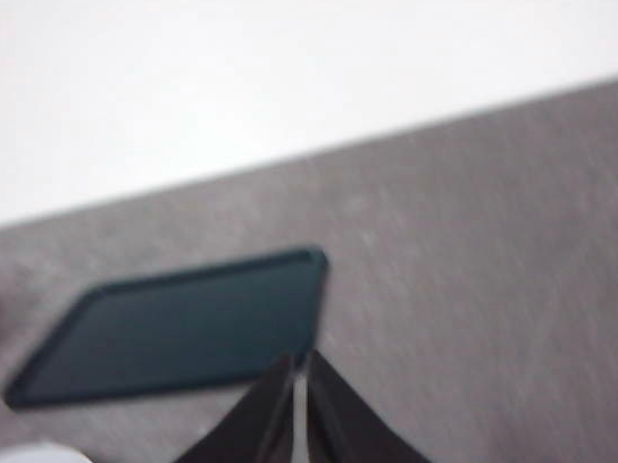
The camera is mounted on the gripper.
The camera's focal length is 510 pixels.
Which is closest to the camera between the surface at (506, 343) and the dark flat tray at (176, 328)? If it isn't there, say "N/A". It looks like the surface at (506, 343) is nearer.
How far apart, point to point, are the surface at (527, 2) and the surface at (410, 213)? I'd say 32 cm.
